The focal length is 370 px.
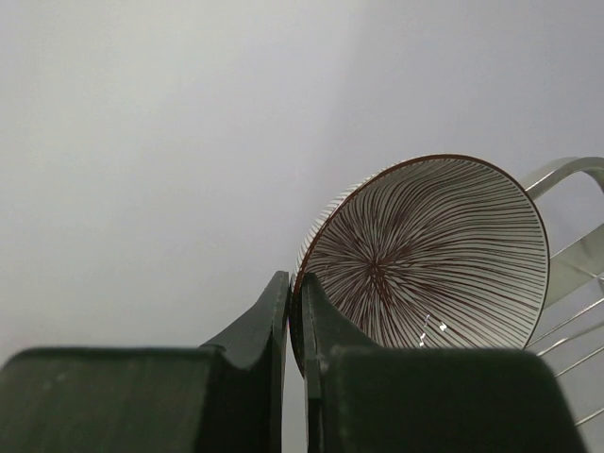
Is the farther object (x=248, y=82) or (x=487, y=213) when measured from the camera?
(x=248, y=82)

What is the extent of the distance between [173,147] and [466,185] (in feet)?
1.044

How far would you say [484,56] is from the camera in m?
0.329

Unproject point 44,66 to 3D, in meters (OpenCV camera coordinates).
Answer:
(-0.268, -0.171, 0.374)

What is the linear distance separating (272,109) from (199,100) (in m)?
0.075

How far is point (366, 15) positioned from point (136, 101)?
24.2 centimetres

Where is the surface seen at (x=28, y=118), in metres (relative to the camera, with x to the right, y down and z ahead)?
(-0.298, -0.123, 0.393)

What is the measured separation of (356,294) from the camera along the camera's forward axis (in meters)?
0.176

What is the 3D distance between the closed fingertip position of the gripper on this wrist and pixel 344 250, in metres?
0.031

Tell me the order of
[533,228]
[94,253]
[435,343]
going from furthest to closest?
[94,253]
[435,343]
[533,228]

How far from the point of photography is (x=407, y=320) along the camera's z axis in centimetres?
18.0

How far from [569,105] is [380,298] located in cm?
29.8

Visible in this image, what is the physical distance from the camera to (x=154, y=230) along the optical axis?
0.417 meters

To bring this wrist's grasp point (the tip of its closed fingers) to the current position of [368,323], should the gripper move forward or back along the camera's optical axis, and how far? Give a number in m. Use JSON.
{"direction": "forward", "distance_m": 0.027}

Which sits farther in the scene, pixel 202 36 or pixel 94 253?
pixel 94 253

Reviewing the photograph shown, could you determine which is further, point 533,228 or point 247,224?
point 247,224

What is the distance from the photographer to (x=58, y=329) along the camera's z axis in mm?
477

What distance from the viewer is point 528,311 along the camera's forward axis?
160 mm

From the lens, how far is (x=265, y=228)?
402mm

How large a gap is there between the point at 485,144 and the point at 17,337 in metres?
0.622

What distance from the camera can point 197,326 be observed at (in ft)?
1.478

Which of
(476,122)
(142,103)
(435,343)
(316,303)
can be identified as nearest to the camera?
(316,303)

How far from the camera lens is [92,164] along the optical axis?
40.1 cm

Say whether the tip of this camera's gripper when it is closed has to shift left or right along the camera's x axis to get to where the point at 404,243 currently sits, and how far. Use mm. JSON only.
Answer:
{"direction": "right", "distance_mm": 52}

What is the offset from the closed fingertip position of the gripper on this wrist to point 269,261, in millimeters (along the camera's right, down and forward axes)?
(-35, 15, 265)

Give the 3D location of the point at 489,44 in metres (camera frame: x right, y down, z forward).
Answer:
(0.167, -0.168, 0.326)

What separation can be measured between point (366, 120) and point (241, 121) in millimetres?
125
